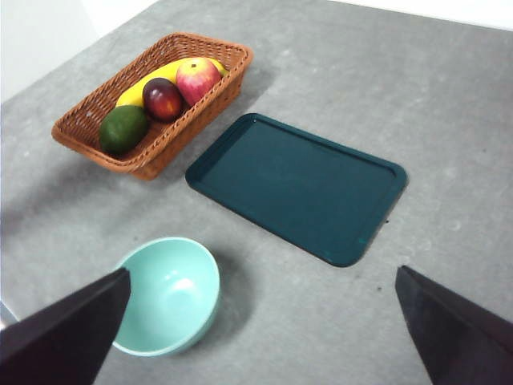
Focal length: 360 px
Input: Which way along the image's horizontal axis does the avocado need to go to meet the dark green tray near column 298, row 187? Pick left or right.
[a] left
[b] right
Output: [b]
Input: To place the dark green tray near column 298, row 187 at the red apple, which direction across the image would it travel, left or right?
[a] left
[b] right
Output: [a]
Input: To be centred horizontally in the shot, must the teal bowl near column 169, row 296 move to the right or to the left?
[a] right
[b] left
Output: [a]
